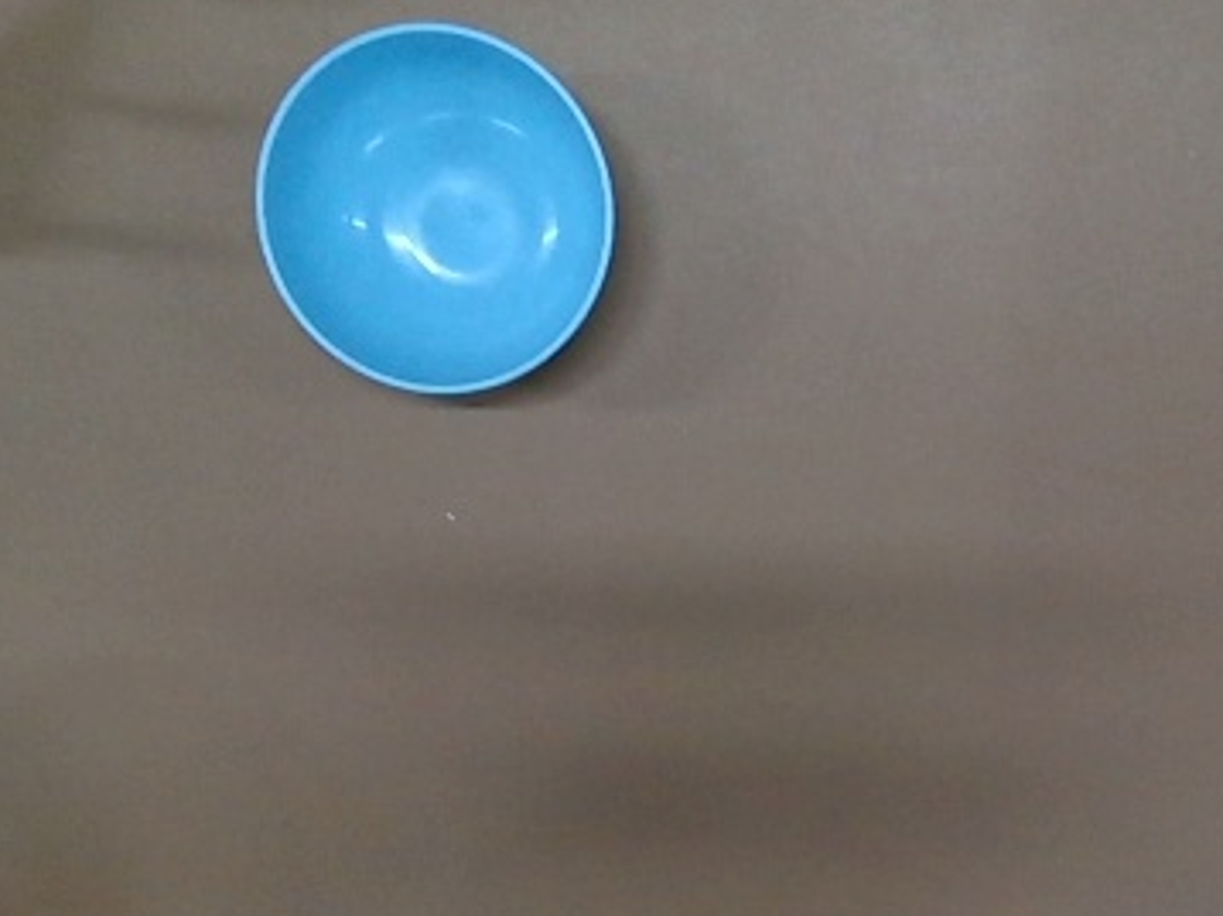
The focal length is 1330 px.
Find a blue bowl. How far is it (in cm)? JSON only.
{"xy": [432, 182], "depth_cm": 52.5}
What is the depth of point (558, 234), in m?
0.527
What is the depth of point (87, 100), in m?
0.533
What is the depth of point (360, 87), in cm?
49.4
